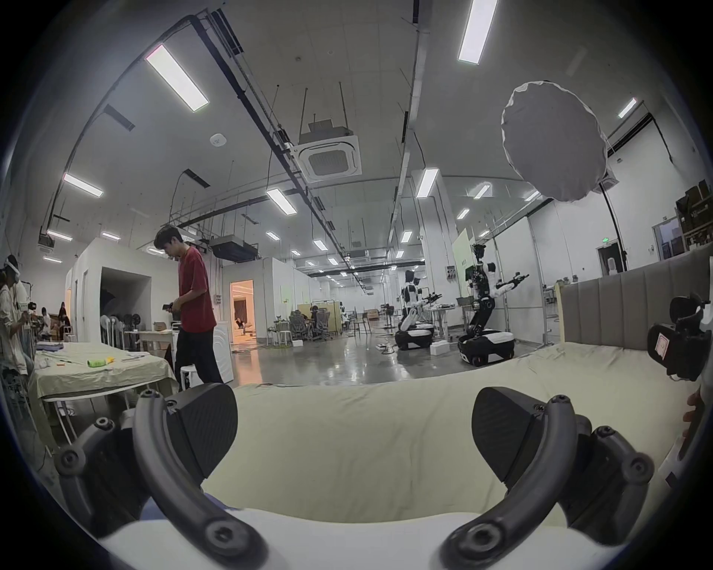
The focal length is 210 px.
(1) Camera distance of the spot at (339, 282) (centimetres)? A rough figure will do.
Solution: Roughly 820 cm.
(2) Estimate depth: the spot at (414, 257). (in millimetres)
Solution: Roughly 8017 mm.
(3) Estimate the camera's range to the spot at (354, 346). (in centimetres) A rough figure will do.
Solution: Roughly 522 cm.
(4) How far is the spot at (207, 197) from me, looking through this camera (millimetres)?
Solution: Roughly 5701 mm.
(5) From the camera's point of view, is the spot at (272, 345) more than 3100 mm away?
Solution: Yes.
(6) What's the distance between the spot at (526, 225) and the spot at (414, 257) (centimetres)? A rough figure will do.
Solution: Roughly 584 cm.
